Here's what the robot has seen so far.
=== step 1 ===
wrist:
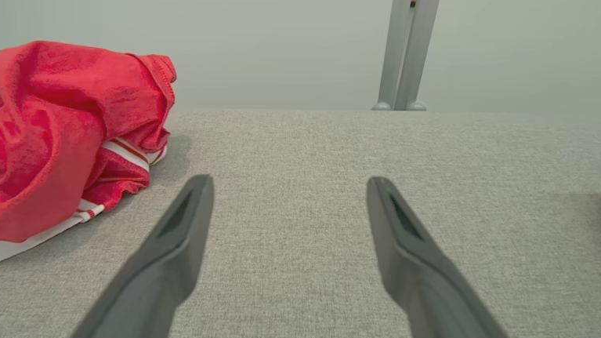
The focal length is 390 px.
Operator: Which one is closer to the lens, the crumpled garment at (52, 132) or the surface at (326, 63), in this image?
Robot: the crumpled garment at (52, 132)
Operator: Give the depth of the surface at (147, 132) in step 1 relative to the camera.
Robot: about 11.4 inches
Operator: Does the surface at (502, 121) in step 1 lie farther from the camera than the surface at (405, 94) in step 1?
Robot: no
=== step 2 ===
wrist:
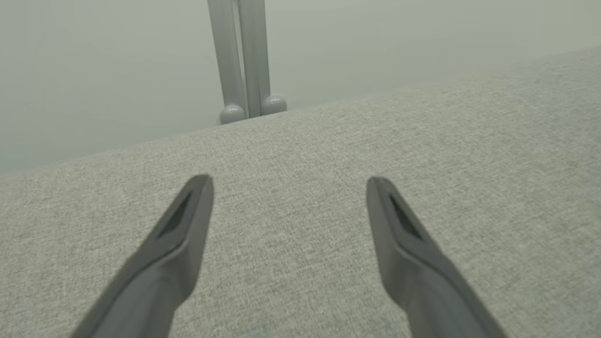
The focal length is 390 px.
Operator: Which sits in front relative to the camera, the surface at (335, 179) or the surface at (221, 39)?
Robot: the surface at (335, 179)
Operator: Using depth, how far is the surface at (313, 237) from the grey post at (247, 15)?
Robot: about 17.1 inches
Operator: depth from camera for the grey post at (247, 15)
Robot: about 20.7 inches
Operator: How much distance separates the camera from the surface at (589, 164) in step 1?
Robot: about 14.0 inches
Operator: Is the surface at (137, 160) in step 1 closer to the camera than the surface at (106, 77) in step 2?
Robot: yes
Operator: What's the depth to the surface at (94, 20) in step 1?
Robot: about 25.4 inches
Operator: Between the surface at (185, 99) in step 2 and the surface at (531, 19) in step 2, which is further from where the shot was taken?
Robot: the surface at (531, 19) in step 2
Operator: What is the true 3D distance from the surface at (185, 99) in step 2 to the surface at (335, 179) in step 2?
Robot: about 15.9 inches
